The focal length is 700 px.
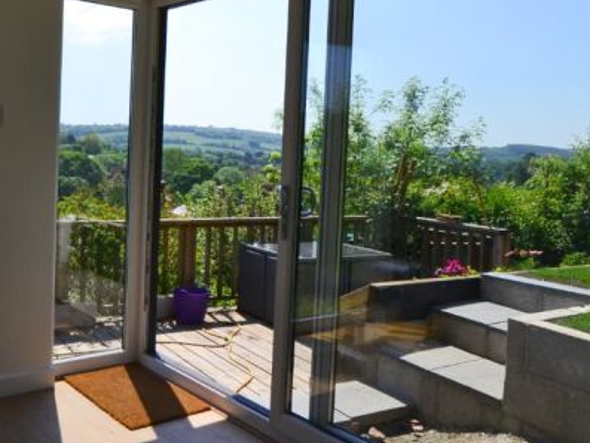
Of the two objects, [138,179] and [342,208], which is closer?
[342,208]

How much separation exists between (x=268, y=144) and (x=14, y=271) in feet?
4.91

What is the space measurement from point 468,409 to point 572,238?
0.72m

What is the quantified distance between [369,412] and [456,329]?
0.59m

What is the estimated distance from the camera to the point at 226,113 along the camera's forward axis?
12.5ft

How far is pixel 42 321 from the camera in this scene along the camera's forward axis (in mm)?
3760

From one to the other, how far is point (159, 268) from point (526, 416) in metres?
2.85

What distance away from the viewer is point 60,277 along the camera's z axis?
391cm

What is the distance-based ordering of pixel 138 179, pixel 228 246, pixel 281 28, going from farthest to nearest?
pixel 228 246 > pixel 138 179 > pixel 281 28

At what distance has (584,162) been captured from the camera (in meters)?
2.13

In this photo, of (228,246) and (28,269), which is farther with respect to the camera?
(228,246)

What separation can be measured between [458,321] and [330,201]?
767 mm

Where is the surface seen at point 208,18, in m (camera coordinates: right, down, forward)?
(-0.47, -1.11, 3.73)

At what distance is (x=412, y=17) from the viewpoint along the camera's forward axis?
2.59 meters

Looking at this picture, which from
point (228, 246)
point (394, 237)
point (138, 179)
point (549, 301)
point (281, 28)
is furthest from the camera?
point (228, 246)

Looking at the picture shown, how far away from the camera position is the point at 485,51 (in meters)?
2.37

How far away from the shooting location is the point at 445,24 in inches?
97.9

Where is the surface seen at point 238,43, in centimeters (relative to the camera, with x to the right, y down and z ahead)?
(-30, -94, 360)

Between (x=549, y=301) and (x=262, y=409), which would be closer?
(x=549, y=301)

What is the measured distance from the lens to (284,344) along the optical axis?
3199 mm

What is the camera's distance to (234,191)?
4.68 m

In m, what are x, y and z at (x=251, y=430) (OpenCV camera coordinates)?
(-0.21, 0.99, 3.40)

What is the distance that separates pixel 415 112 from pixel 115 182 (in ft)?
6.90
